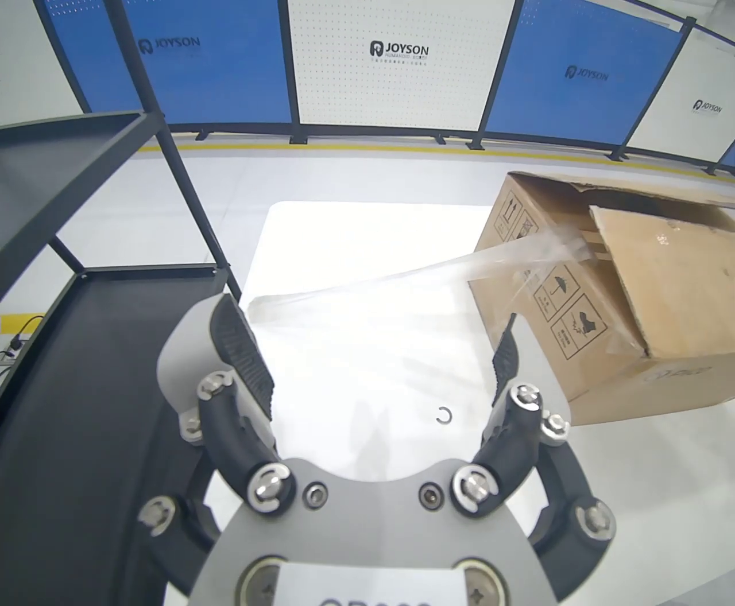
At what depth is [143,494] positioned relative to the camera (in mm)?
371

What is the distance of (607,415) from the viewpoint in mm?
261

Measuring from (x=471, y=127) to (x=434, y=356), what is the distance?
103.01 inches

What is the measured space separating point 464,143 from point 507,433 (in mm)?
2840

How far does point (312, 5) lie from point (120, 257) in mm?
1867

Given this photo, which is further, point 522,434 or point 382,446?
point 382,446

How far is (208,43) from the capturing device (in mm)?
1658

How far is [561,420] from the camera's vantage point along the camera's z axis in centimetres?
8.1

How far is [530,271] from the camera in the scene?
0.885 feet

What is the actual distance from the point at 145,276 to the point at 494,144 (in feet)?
9.17

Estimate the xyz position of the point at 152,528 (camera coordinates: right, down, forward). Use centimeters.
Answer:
(-5.1, 5.2, 5.8)

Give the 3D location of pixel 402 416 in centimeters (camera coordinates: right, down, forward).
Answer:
(2.9, 11.9, 28.5)

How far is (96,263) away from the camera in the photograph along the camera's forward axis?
45.82 inches

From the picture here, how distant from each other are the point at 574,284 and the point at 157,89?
9.150 feet

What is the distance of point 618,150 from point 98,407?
384.9cm

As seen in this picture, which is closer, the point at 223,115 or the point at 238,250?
the point at 238,250

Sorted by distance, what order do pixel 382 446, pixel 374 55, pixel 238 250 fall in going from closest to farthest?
pixel 382 446, pixel 238 250, pixel 374 55

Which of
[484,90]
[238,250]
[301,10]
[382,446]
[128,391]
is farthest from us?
[484,90]

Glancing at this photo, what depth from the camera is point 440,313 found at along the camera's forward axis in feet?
1.23

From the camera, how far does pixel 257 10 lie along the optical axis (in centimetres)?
156.5

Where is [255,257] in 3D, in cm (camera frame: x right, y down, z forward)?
(-18.5, -7.1, 42.2)

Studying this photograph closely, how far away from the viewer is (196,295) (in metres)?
0.62

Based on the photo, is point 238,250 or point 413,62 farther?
point 413,62
